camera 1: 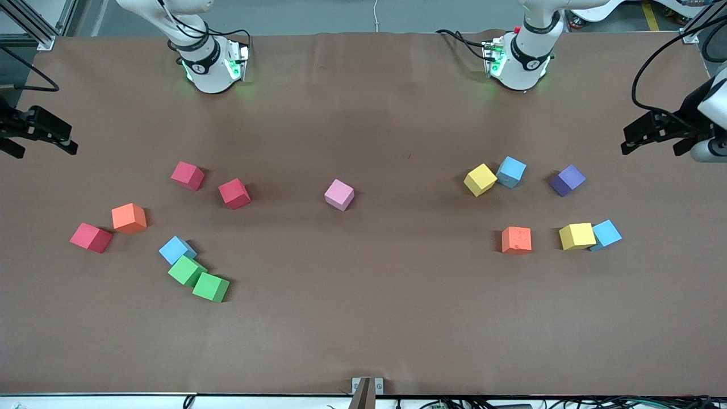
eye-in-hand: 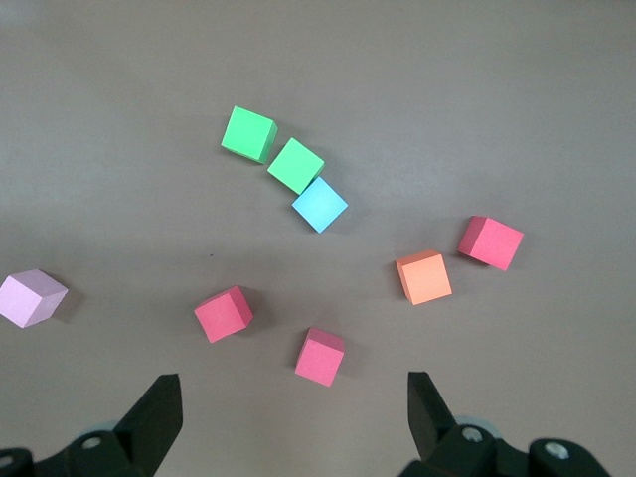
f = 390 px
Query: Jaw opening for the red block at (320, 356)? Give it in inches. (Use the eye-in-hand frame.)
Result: roughly 2.5 in
